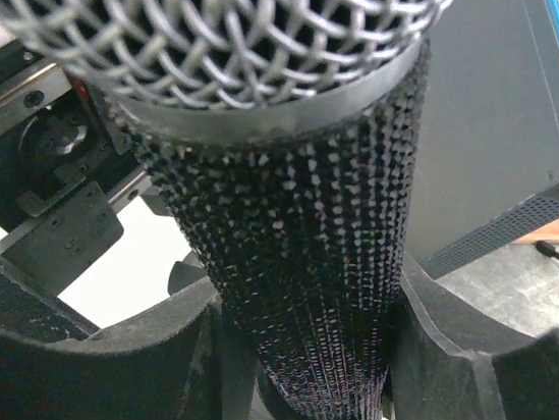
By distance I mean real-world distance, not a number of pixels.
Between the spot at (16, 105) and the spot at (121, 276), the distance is 383 millimeters.
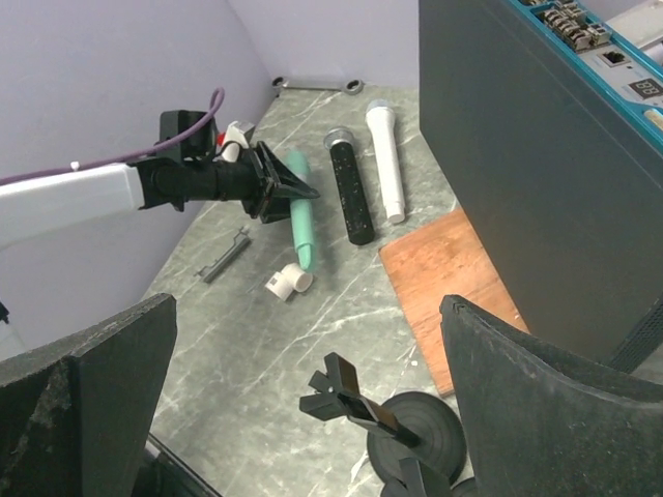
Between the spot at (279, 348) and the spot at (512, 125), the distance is 421 millimeters.
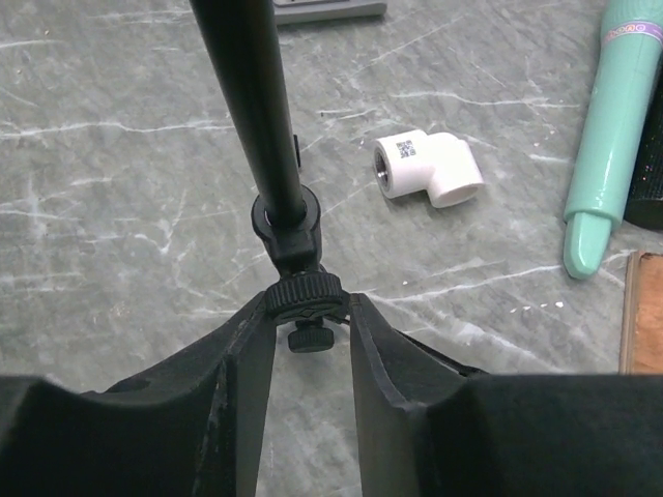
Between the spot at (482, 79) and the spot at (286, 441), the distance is 277 millimeters.
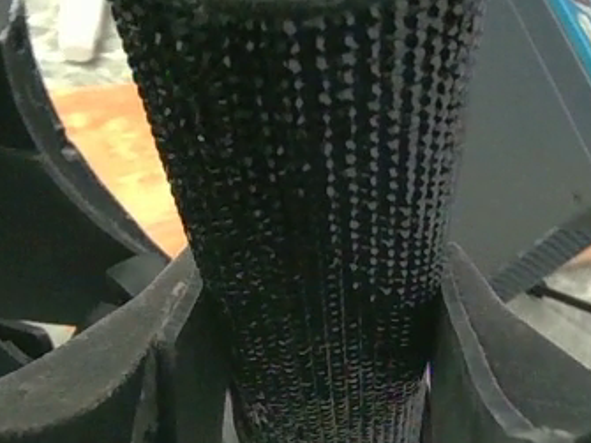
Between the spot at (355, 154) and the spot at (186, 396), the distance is 37 millimeters.
